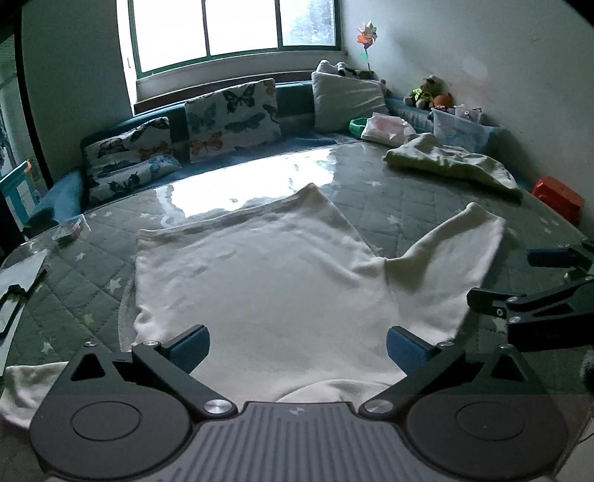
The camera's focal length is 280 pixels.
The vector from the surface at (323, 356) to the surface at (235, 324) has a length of 8.8 centimeters.
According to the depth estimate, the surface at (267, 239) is 34.6 centimeters from the camera.
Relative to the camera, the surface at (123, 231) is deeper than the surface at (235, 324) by 14.2 centimeters.
